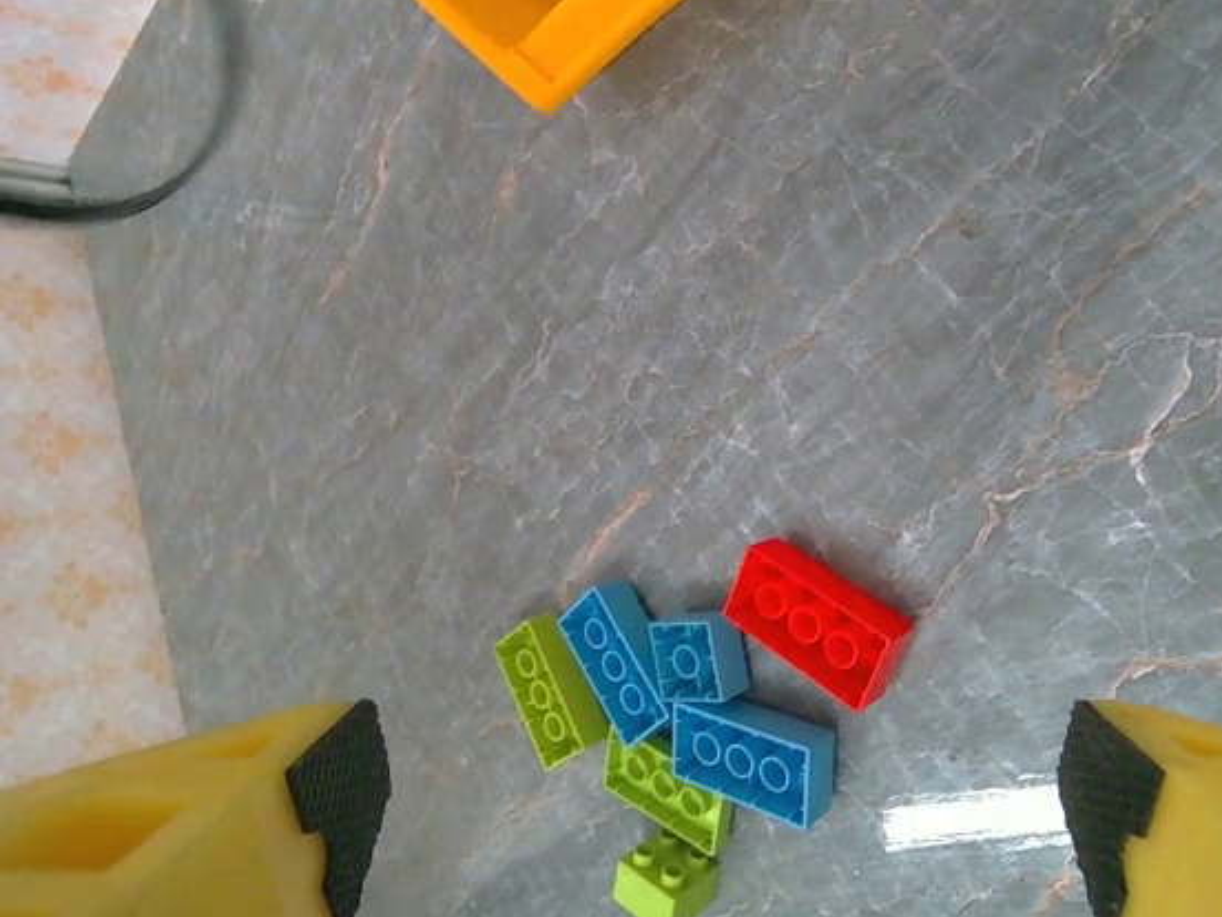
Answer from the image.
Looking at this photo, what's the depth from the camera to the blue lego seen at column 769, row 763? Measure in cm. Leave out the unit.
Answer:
32.6
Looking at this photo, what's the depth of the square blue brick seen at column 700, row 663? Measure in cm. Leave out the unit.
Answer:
34.1
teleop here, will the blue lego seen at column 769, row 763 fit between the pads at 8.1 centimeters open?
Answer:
Yes.
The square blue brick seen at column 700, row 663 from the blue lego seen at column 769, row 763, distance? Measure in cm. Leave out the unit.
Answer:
4.5
